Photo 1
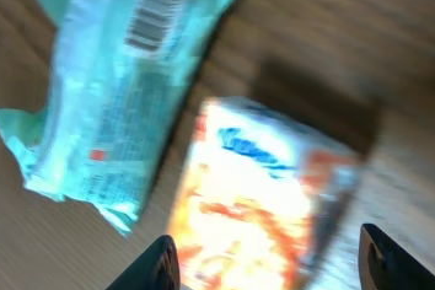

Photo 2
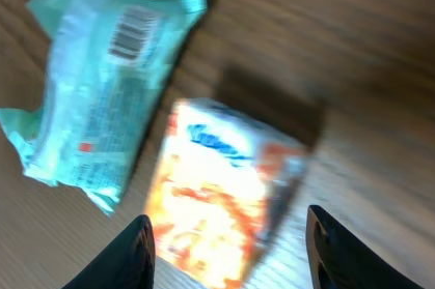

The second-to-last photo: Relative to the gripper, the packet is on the left.
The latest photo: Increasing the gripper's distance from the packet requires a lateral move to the right.
